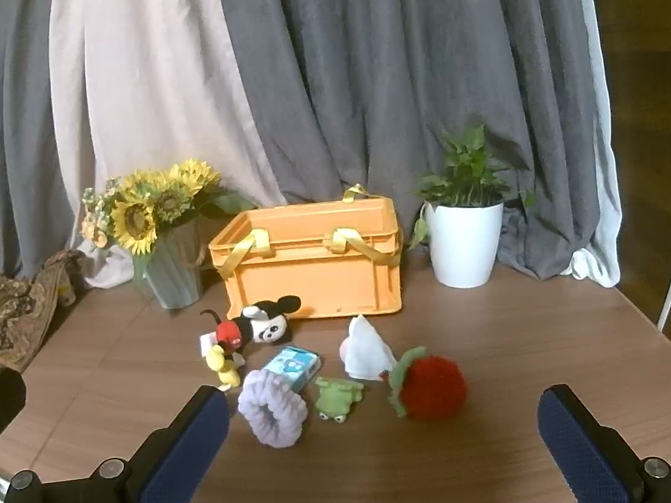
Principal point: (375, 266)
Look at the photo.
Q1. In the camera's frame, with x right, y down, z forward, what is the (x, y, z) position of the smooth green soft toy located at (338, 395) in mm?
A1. [-47, 125, 383]

